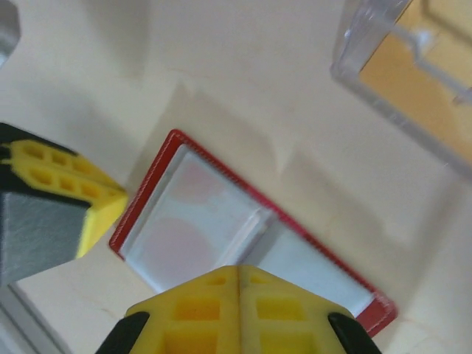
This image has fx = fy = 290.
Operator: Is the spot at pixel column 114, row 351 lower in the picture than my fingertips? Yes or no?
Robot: yes
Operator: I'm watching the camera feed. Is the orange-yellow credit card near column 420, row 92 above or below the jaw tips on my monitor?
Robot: above
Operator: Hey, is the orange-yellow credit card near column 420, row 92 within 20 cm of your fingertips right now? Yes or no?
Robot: yes
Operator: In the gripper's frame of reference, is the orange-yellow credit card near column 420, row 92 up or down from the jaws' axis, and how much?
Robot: 5.0 cm up
